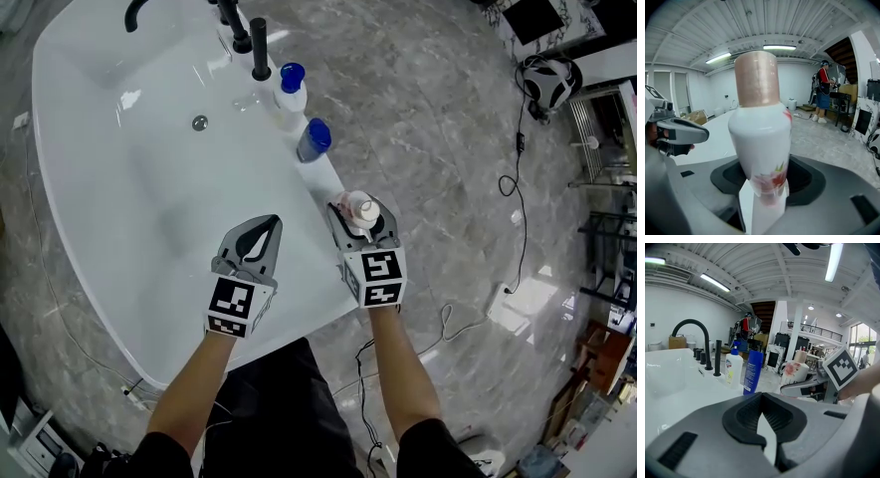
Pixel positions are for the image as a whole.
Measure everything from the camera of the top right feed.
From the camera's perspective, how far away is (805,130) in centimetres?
137.4

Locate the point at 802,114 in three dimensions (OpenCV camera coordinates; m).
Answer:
(1.574, -0.121, 2.461)

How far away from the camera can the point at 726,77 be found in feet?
10.846

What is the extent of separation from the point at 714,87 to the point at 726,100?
1.100 metres

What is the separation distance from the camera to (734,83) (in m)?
3.402

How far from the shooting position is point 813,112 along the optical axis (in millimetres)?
2531

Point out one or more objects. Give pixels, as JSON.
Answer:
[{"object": "bottle", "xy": [758, 133]}]

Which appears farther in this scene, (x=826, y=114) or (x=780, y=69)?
(x=780, y=69)

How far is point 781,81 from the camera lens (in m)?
3.281

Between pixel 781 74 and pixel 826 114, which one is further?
pixel 781 74

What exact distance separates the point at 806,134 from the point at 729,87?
158.68 inches

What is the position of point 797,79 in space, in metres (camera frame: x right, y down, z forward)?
(1.858, -2.084, 3.179)

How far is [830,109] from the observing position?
1511 mm

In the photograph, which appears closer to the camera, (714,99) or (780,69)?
(780,69)

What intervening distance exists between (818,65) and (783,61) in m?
2.224

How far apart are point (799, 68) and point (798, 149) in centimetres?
403.0

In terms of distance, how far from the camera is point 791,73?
10.210 feet

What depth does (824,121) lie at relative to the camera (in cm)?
150.8
